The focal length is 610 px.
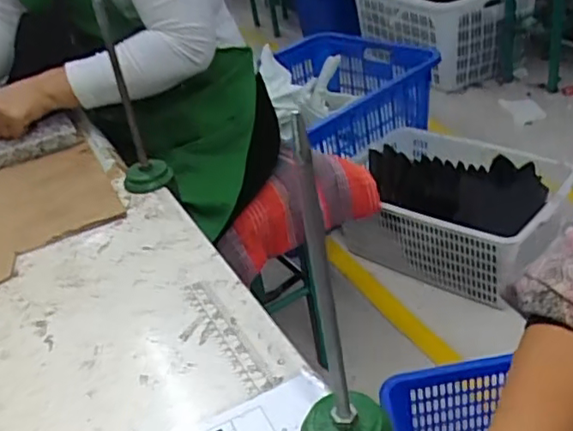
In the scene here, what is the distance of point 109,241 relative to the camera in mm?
664

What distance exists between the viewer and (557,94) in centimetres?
250.6

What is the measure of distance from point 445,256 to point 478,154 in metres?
0.364

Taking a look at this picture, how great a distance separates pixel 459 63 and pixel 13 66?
6.088ft

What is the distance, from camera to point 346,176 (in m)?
1.115

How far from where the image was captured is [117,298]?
0.588 metres

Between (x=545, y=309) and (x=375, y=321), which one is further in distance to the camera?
(x=375, y=321)

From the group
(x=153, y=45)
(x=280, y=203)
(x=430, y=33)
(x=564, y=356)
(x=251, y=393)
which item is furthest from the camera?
(x=430, y=33)

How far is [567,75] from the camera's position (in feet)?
8.214

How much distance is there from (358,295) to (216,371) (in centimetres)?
110.3

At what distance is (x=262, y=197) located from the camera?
1079 mm

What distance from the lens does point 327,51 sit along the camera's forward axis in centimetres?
210.9

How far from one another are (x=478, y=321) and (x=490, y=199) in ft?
1.030

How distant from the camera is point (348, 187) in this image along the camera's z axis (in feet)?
3.700

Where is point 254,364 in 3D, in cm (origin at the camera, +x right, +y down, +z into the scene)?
(-2.6, 11.9, 49.0)

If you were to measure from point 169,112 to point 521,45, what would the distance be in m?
2.202

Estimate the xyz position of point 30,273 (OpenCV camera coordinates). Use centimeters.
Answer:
(-26.1, 5.9, 63.7)

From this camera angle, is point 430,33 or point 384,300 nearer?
point 384,300

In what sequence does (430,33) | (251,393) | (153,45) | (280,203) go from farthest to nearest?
(430,33)
(280,203)
(153,45)
(251,393)

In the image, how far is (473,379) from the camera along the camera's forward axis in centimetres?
104.8

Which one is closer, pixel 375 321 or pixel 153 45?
pixel 153 45

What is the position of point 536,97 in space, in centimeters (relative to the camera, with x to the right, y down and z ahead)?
(105.2, -49.7, 252.7)

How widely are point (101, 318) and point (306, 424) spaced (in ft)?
0.795
